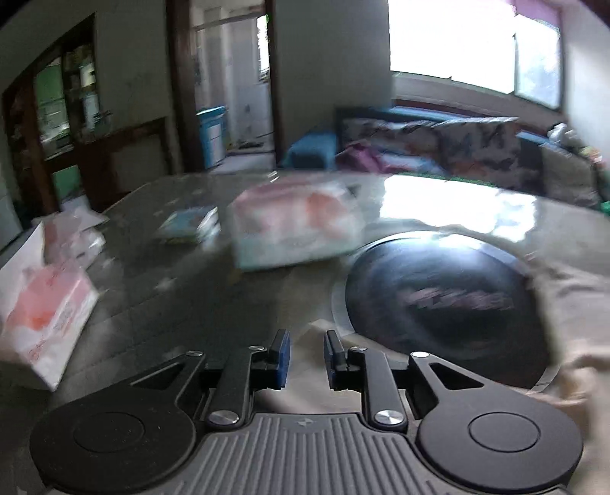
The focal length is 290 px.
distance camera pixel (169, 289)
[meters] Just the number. 0.260
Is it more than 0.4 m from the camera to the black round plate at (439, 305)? No
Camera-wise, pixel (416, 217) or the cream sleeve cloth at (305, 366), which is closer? cream sleeve cloth at (305, 366)
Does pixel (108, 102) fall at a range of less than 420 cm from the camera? Yes
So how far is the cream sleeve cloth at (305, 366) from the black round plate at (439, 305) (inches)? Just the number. 5.2
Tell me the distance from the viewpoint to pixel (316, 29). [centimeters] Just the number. 137.9
